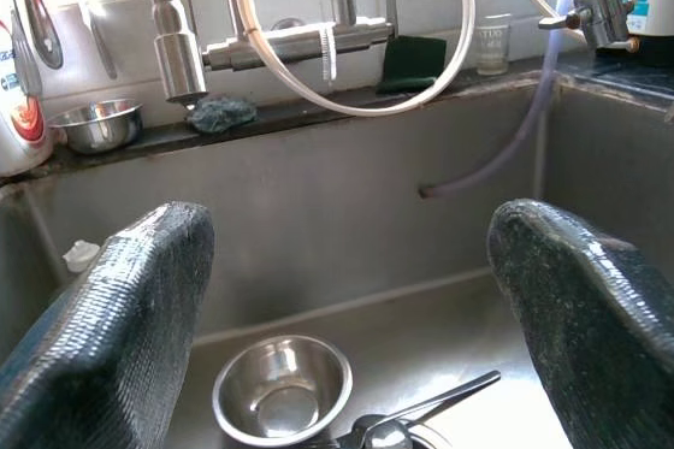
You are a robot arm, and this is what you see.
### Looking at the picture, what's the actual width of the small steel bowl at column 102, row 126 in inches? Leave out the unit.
2.6

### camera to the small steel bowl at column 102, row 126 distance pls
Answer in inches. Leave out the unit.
16.9

